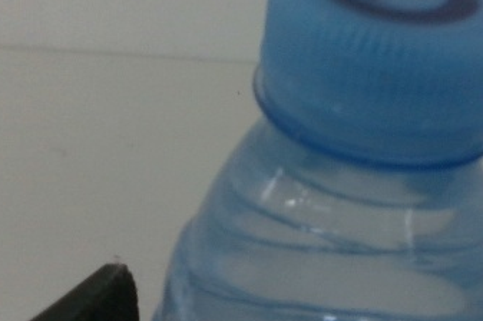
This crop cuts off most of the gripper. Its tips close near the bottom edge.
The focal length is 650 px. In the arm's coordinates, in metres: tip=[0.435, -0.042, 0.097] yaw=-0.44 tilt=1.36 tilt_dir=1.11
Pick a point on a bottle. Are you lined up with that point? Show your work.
Bottle: pixel (331, 301)
Going straight down, the gripper lands: below the picture
Gap right in the picture: about 0.016 m
Gap up in the picture: about 0.091 m
Picture right, in the arm's axes = (cos(yaw), sin(yaw)) = (cos(-0.44), sin(-0.44)) = (0.905, -0.426)
Picture up, in the arm's axes = (-sin(yaw), cos(yaw)) = (0.426, 0.905)
Move = gap right * picture right + gap up * picture up = 0.016 * (0.905, -0.426) + 0.091 * (0.426, 0.905) = (0.053, 0.076) m
Target = tip + move = (0.435, -0.042) + (0.053, 0.076) = (0.488, 0.034) m
Distance to move = sqrt(0.053^2 + 0.076^2) = 0.093 m
Lined up (within 0.02 m)? 0.093 >= 0.02, so no
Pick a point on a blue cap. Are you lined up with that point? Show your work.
Blue cap: pixel (394, 39)
Going straight down, the gripper lands: below the picture
Gap right in the picture: about 0.053 m
Gap up in the picture: about 0.261 m
Picture right, in the arm's axes = (cos(yaw), sin(yaw)) = (cos(-0.44), sin(-0.44)) = (0.905, -0.426)
Picture up, in the arm's axes = (-sin(yaw), cos(yaw)) = (0.426, 0.905)
Move = gap right * picture right + gap up * picture up = 0.053 * (0.905, -0.426) + 0.261 * (0.426, 0.905) = (0.159, 0.214) m
Target = tip + move = (0.435, -0.042) + (0.159, 0.214) = (0.594, 0.172) m
Distance to move = sqrt(0.159^2 + 0.214^2) = 0.267 m
Lined up (within 0.02 m)? 0.267 >= 0.02, so no
